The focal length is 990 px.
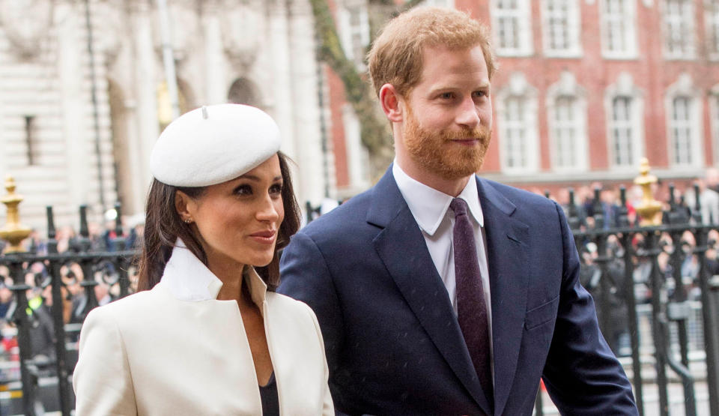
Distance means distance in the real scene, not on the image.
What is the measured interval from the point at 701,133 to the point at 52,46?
74.0ft

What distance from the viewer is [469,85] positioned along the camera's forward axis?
101 inches

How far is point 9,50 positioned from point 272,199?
24.1 m

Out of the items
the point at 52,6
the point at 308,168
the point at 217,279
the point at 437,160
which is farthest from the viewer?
the point at 308,168

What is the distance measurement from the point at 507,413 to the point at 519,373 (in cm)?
11

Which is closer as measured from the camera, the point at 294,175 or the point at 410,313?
the point at 410,313

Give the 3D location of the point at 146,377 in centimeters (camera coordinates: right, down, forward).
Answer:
(-44, 35, 205)

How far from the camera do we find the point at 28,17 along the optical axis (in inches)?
962

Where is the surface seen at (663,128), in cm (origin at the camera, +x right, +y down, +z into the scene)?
(1071, -280, 3497)

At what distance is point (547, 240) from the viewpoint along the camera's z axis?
281 cm

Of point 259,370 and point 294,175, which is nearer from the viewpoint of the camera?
point 259,370

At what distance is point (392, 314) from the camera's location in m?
2.62

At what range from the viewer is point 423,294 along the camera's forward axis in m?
2.60

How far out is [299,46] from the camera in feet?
100.0

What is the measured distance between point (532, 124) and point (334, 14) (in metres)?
7.69

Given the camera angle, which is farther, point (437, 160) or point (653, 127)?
point (653, 127)

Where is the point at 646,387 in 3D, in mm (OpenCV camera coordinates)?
(2833, 1773, 9781)

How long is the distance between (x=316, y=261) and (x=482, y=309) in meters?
0.46

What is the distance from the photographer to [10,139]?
25.0m

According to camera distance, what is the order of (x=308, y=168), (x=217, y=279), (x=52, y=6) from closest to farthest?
(x=217, y=279), (x=52, y=6), (x=308, y=168)

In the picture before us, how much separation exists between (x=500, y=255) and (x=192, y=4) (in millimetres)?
27709

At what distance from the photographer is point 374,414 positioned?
104 inches

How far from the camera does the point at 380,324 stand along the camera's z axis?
2.62 metres
